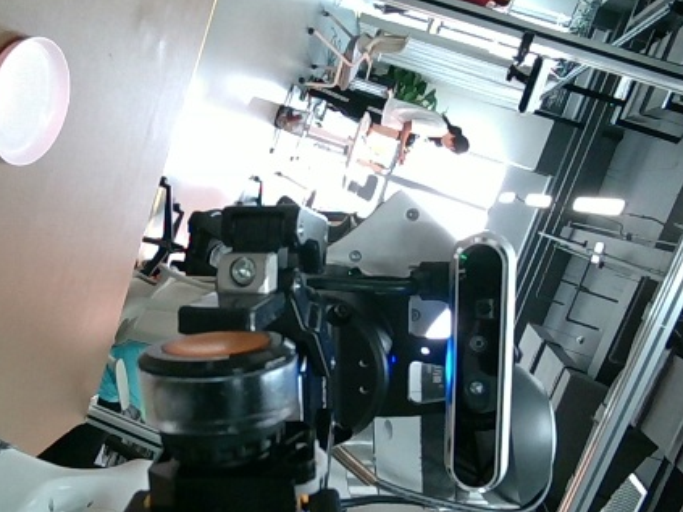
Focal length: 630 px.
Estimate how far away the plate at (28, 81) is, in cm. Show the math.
Physical size ≈ 17.6 cm
Edge pixels: (25, 39), (25, 163)
Size in the image = 163 - 39 = 124 px
Depth = focal length * physical size / size in the image = 630 * 17.6 / 124 = 89.4 cm
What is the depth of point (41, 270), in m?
1.093
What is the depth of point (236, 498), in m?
0.137
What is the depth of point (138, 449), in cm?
166.9
